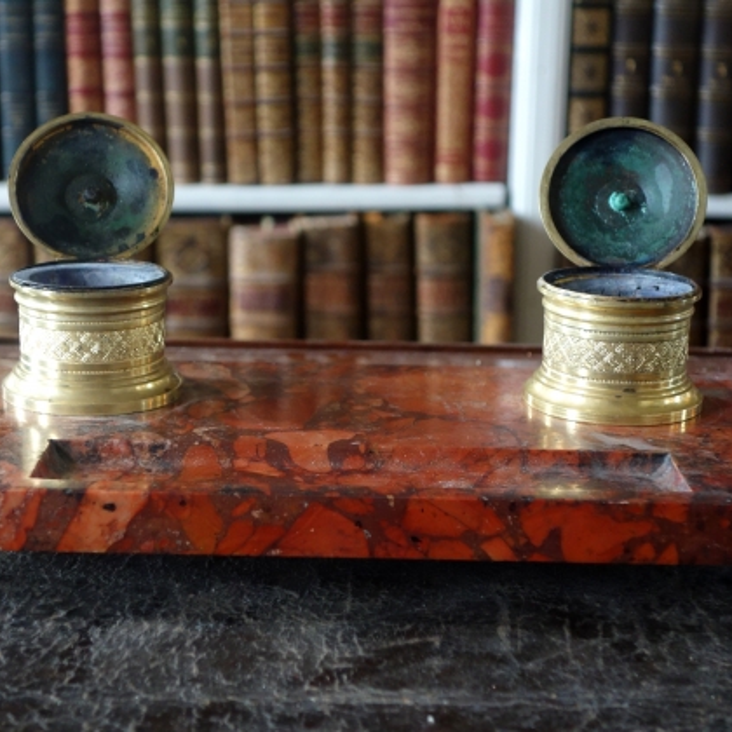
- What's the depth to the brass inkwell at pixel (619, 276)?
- Depth: 0.685 metres.
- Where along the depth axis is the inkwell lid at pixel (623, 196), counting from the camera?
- The camera is 0.679 metres from the inkwell lid at pixel (623, 196).
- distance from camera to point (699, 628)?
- Its depth is about 0.583 metres.
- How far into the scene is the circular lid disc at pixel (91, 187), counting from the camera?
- 0.689 metres, roughly.
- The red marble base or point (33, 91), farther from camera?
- It would be point (33, 91).
